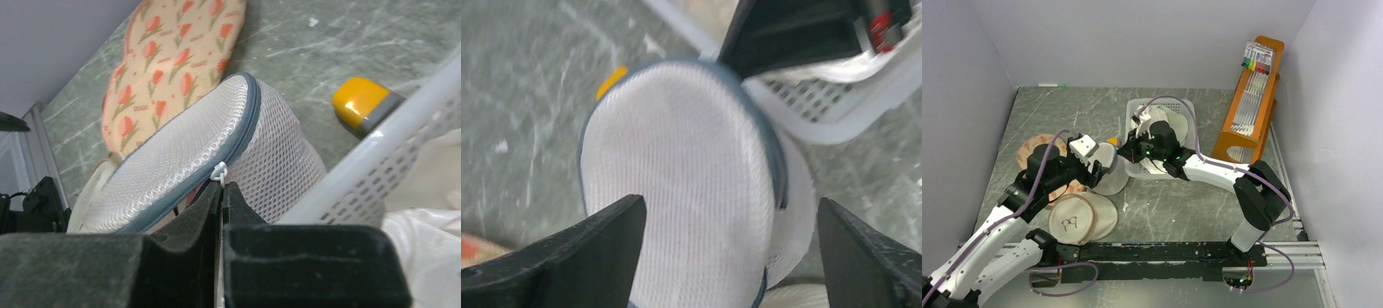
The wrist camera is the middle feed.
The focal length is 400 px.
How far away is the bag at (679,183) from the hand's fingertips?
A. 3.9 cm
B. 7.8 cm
B. 7.8 cm
